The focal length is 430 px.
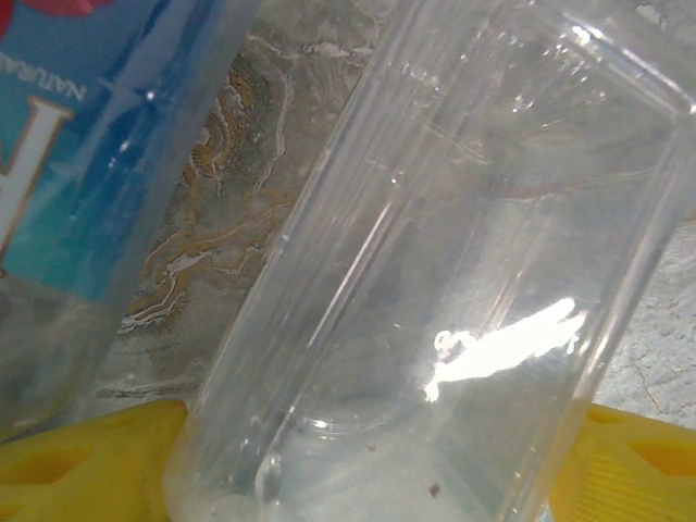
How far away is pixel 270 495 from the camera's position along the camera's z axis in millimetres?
112

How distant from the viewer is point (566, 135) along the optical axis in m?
0.119

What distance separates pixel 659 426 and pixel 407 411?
0.060 meters

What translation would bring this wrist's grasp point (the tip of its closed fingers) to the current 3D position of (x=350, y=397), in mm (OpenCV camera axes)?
(-2, 1, 20)

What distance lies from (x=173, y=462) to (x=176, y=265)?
4.6 centimetres

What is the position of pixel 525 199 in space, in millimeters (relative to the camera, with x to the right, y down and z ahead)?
(48, -17, 119)

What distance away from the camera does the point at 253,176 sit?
109mm

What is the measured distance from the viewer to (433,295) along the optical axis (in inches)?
4.61

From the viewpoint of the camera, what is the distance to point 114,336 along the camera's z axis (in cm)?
10.7

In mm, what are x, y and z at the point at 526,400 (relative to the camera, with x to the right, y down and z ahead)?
(51, 41, 124)

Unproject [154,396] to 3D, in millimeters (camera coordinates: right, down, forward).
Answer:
(-51, 35, 109)

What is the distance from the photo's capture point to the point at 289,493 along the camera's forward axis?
11.4cm

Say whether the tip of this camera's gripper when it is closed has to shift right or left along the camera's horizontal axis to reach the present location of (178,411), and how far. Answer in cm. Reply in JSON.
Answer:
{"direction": "left", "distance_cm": 3.8}

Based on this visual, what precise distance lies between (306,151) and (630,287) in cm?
10.2

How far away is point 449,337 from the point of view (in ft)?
0.384

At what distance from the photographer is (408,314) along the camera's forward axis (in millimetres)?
116

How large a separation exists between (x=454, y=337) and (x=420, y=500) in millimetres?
49

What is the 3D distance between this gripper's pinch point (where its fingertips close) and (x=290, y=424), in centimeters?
2.7

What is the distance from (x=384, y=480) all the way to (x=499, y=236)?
0.249ft

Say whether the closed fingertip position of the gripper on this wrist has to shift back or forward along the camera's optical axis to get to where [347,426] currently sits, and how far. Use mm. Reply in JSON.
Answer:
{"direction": "forward", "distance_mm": 21}

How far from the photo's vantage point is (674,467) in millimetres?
70
